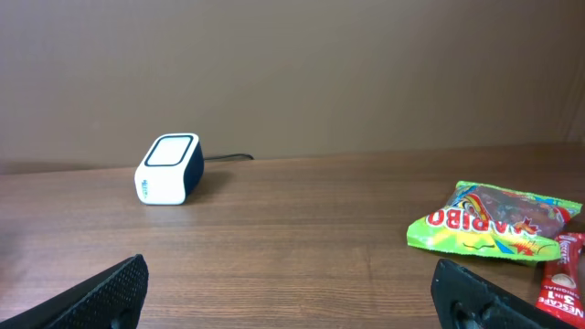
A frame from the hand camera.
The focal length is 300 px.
forward gap from fingertips along the approach axis to the candy bag located at (496, 222) (m): 0.198
end effector lateral offset to the candy bag located at (496, 222) (m; positive means left): -0.227
